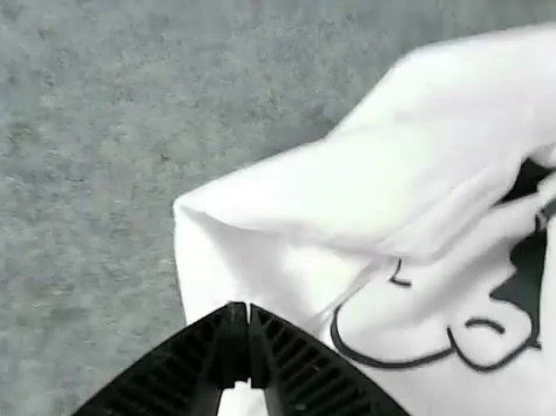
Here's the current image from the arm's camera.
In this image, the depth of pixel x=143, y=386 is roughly 10 centimetres.
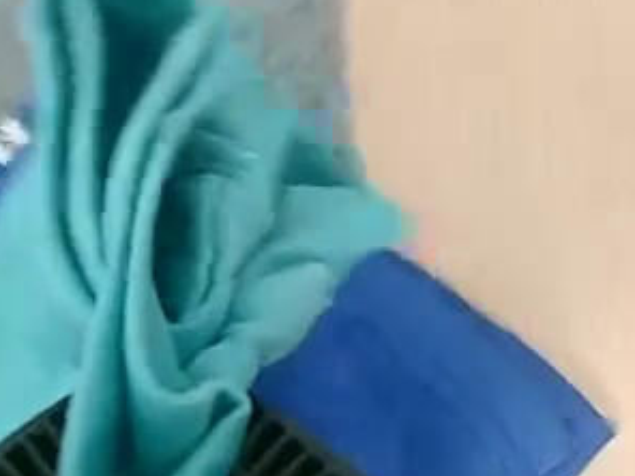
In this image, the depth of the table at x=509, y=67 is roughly 27 centimetres.
